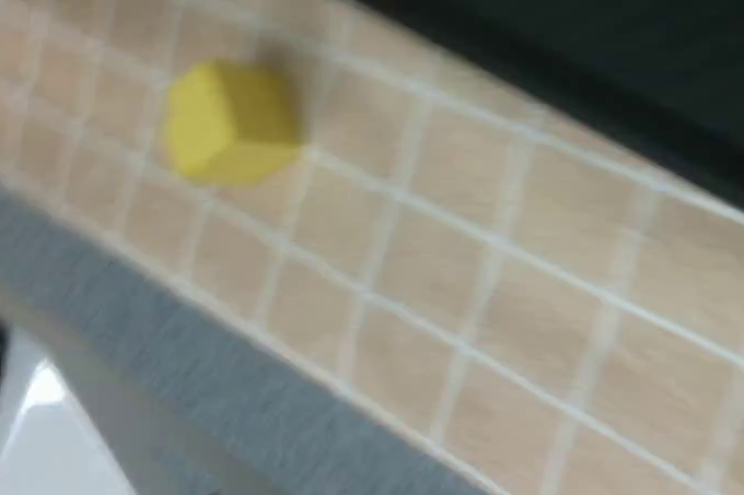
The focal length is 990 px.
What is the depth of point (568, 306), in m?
0.32
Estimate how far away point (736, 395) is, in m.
0.29
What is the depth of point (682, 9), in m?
0.29
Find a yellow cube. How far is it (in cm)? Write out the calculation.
Position in the image: (230, 121)
Endpoints: (227, 186), (237, 61)
Apparent size = sqrt((237 - 227)^2 + (186 - 61)^2) = 125 px
Real size: about 4.8 cm
Depth = focal length * real size / apparent size = 990 * 4.8 / 125 = 38.0 cm
